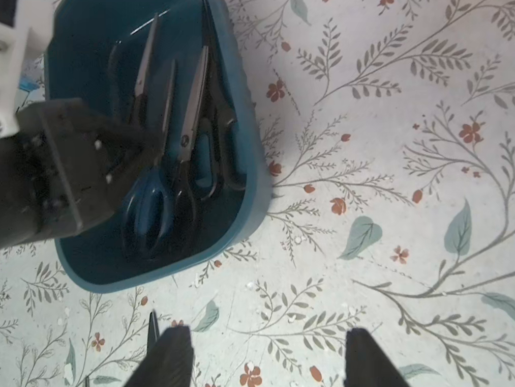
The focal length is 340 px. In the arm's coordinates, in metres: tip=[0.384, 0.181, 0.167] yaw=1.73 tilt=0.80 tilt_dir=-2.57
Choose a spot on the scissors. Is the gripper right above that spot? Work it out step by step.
Scissors: pixel (219, 117)
Going straight down, the gripper lands at: (351, 292)
Gap right in the picture ≈ -0.101 m
Gap up in the picture ≈ 0.128 m
Picture right, in the arm's axes = (cos(yaw), sin(yaw)) = (cos(1.73), sin(1.73)) = (-0.159, 0.987)
Picture up, in the arm's axes = (-sin(yaw), cos(yaw)) = (-0.987, -0.159)
Move = gap right × picture right + gap up × picture up = -0.101 × (-0.159, 0.987) + 0.128 × (-0.987, -0.159) = (-0.110, -0.120) m
Target = tip + move = (0.384, 0.181) + (-0.110, -0.120) = (0.274, 0.061) m
Length of the move = √((-0.110)² + (-0.120)²) = 0.163 m
Lined up (within 0.02 m)? 0.163 ≥ 0.02, so no
